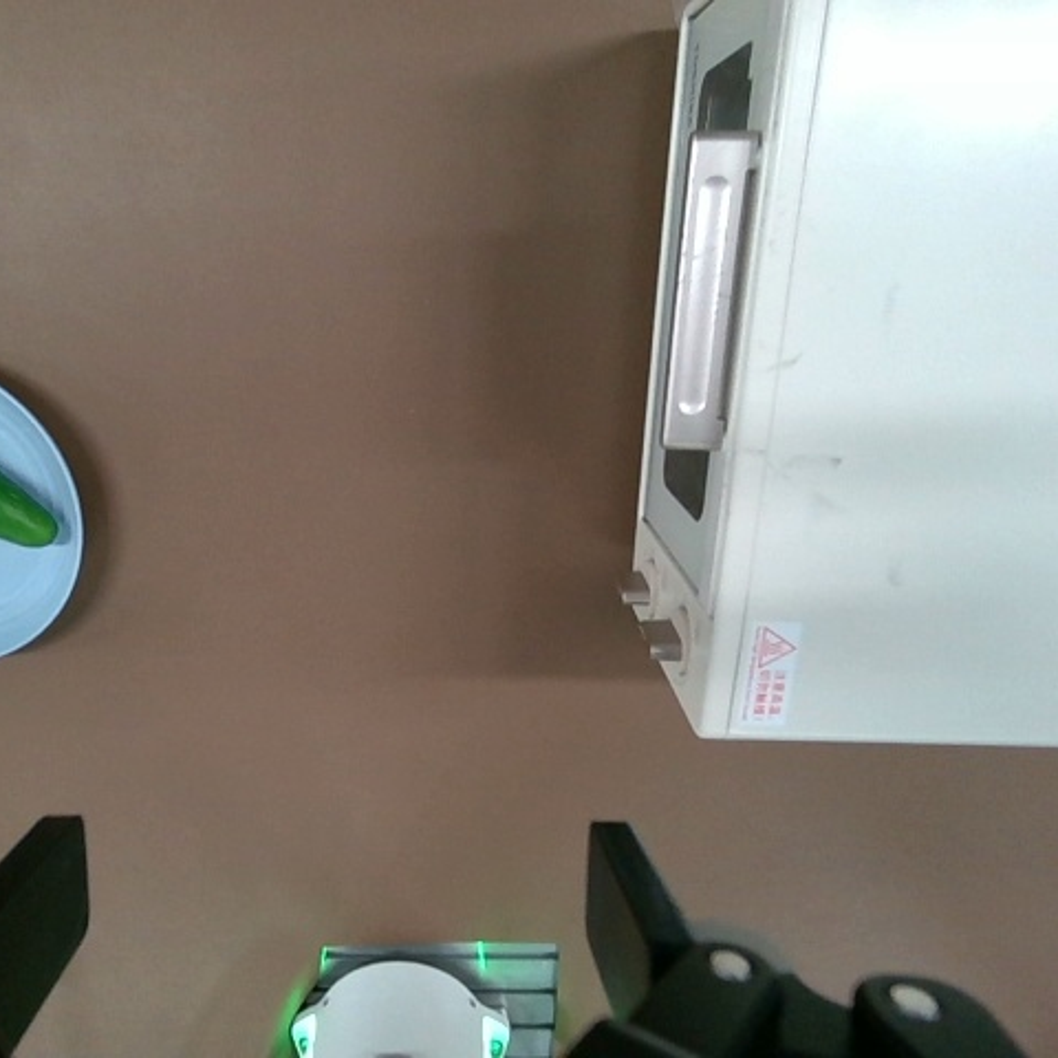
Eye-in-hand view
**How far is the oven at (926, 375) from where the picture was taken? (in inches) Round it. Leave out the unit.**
14

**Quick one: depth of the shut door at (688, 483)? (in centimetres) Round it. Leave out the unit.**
45

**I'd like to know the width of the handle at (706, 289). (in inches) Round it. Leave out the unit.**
1

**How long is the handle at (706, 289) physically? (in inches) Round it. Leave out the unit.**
5

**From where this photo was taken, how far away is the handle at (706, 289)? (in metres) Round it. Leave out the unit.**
0.36

